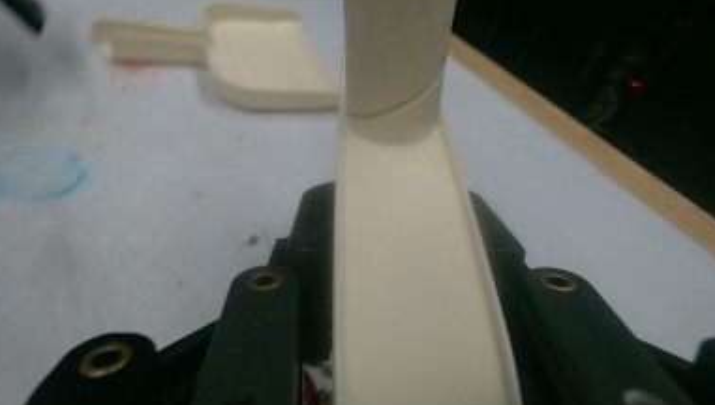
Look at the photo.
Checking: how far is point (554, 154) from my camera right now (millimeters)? Approximately 350 mm
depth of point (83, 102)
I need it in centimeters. Approximately 27.0 cm
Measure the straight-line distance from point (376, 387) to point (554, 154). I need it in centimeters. Approximately 33.7 cm
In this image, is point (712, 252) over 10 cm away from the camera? Yes
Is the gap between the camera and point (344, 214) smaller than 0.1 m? Yes
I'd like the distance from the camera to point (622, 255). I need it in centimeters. Approximately 26.8 cm
